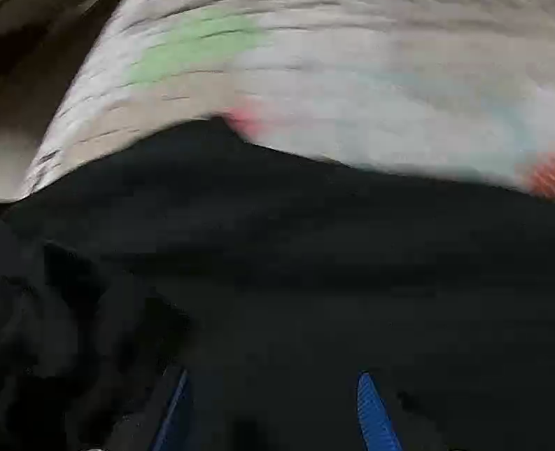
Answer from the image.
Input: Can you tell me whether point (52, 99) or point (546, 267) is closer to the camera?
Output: Point (546, 267)
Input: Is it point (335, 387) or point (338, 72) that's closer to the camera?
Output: Point (335, 387)
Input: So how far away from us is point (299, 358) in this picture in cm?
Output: 14.6 centimeters
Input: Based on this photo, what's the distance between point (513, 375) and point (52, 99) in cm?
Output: 111.9 centimeters
